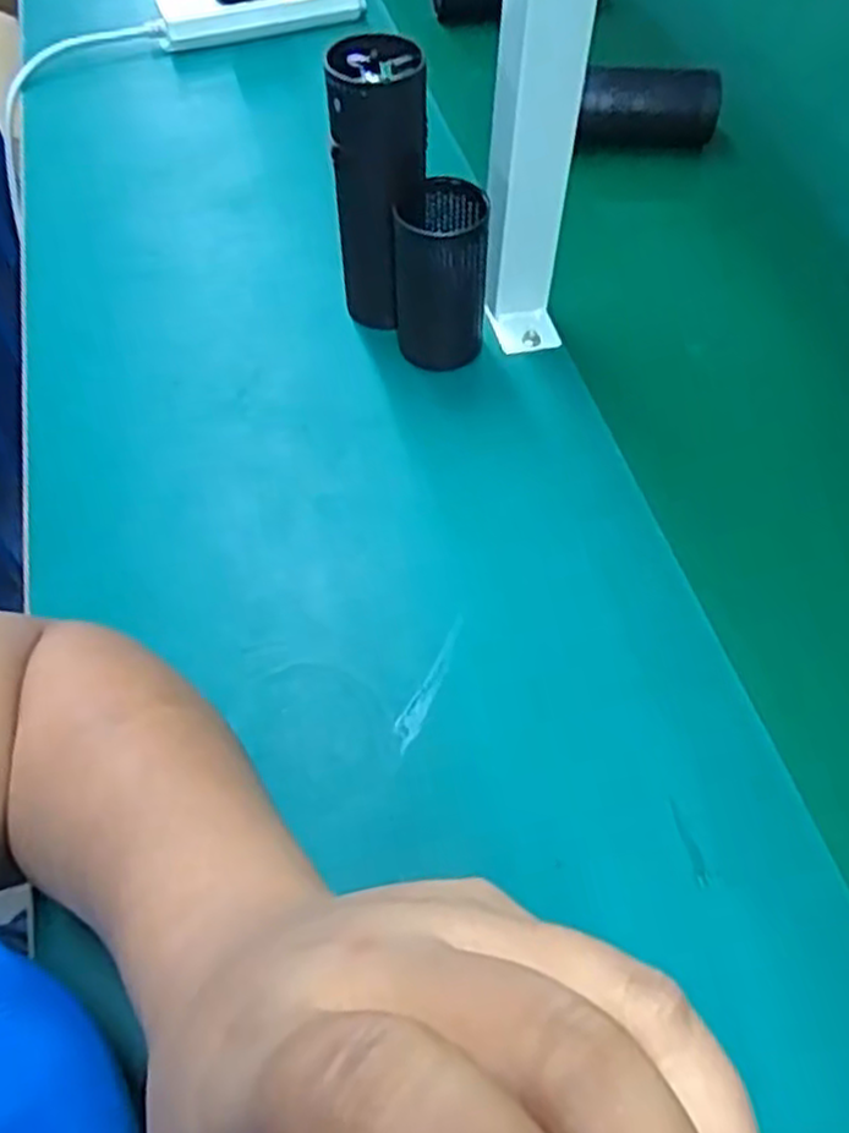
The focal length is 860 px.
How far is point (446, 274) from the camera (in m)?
0.50
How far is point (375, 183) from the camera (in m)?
0.50
